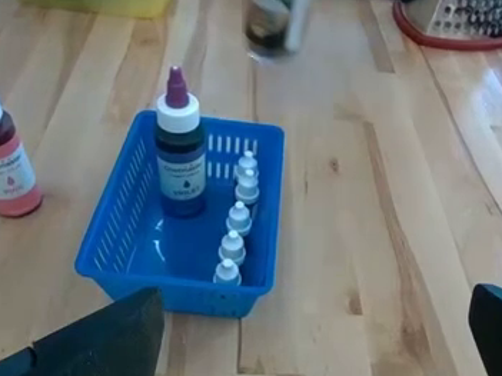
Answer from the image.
fingertip plane to the white cap at pixel column 178, row 117: 20.6 cm
sideways alignment to the white cap at pixel column 178, row 117: 7.9 cm left
Gripper-view vertical move to the white cap at pixel column 178, row 117: Up
